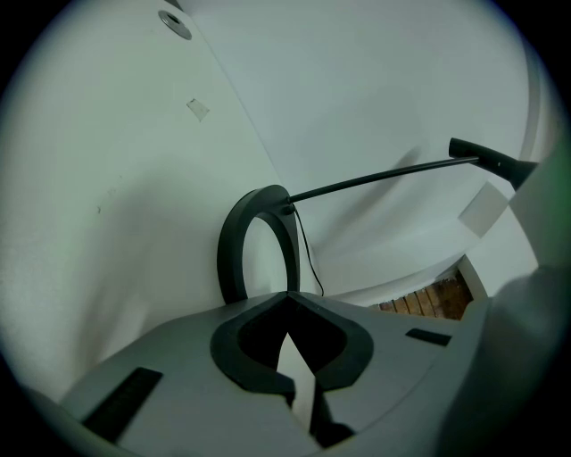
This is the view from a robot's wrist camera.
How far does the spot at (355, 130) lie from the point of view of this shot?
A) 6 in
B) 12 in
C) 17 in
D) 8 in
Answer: D
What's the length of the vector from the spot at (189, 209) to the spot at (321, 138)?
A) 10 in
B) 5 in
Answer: A
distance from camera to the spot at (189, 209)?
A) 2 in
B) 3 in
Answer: B
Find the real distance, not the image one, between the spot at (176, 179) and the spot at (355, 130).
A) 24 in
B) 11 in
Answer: B
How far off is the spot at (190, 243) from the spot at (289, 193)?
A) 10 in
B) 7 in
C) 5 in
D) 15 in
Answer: A
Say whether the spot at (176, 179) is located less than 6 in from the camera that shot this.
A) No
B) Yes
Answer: B
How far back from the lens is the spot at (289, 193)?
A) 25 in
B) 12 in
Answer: B
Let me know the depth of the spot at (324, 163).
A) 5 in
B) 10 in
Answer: B
